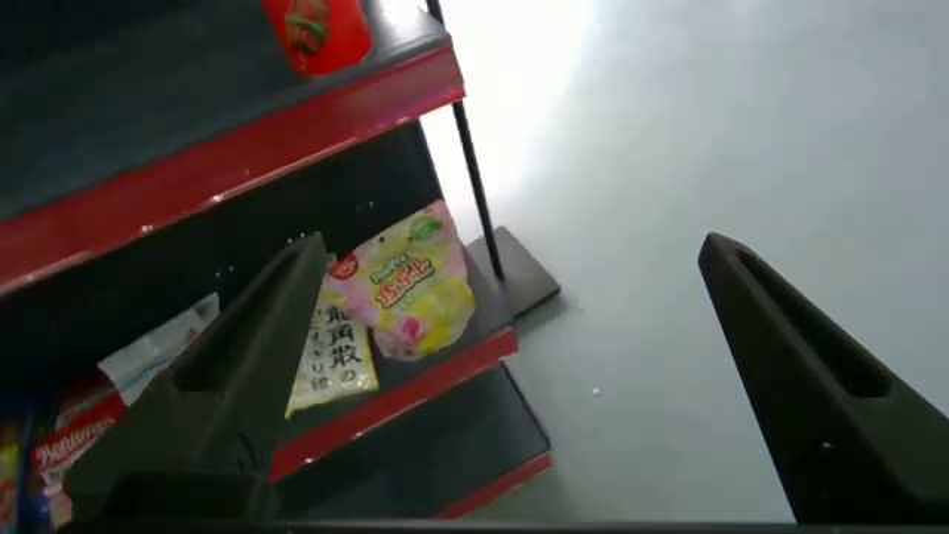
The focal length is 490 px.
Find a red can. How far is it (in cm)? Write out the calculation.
Position in the image: (321, 27)
Opposite edges: (279, 38), (371, 38)
Apparent size = 371 - 279 = 92 px
Real size ≈ 6.4 cm
Distance from the camera = focal length * real size / apparent size = 490 * 6.4 / 92 = 34.1 cm
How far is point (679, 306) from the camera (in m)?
1.32
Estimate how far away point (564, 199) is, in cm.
158.7
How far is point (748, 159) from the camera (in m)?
1.61
